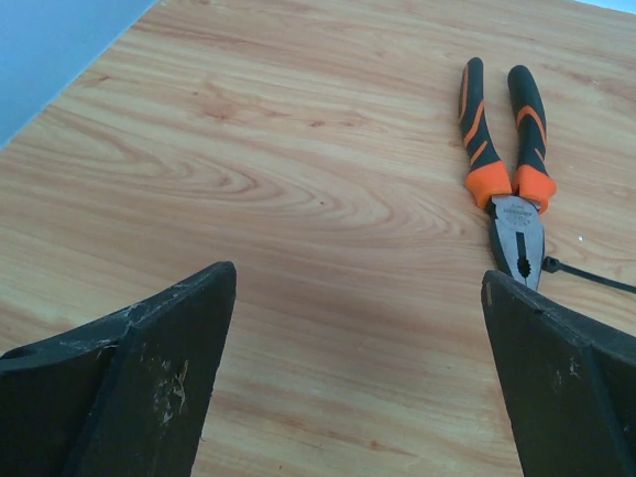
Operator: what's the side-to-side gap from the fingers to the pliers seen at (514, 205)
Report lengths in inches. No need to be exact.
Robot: 4 inches right, approximately.
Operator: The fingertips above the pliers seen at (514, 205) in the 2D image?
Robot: No.
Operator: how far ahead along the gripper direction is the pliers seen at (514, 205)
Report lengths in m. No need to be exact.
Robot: 0.09 metres more.
